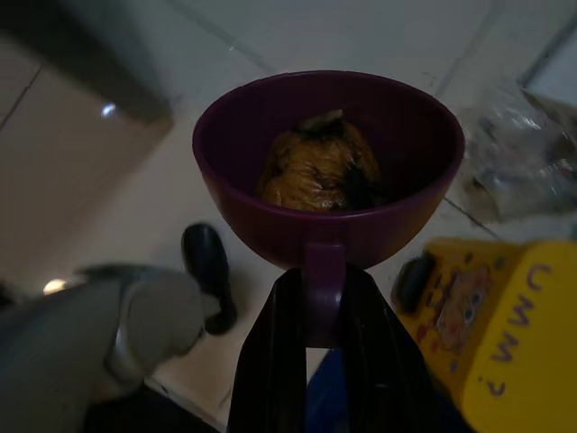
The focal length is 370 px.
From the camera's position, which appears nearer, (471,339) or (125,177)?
(471,339)

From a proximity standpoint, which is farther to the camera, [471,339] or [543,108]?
[543,108]

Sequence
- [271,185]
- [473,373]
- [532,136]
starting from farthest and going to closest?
[532,136] > [473,373] > [271,185]

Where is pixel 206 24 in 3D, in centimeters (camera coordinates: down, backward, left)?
(-31.7, -60.8, 13.5)

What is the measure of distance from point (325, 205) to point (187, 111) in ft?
1.775

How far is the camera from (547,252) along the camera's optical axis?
0.328m

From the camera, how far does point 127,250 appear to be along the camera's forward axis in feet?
2.049

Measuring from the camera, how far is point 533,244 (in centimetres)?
33.5

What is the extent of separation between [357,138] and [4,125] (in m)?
0.691

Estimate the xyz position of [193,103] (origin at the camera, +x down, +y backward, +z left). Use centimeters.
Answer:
(-18.4, -61.0, 15.6)

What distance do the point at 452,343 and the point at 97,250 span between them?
56.5cm

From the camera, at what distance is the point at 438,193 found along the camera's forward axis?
9.6 centimetres

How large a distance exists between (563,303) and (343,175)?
0.317 m

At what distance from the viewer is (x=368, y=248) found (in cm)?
10.3

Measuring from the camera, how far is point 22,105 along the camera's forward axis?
60.5cm

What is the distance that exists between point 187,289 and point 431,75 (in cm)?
51.6

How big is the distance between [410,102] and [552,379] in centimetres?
33.5

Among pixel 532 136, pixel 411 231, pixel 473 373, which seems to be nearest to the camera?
pixel 411 231

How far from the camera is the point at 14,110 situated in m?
0.605

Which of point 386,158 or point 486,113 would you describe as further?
point 486,113

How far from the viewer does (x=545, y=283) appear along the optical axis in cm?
32.8

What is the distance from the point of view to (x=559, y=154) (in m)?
0.532

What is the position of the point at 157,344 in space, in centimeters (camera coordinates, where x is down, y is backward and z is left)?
(11.6, -31.1, 11.1)
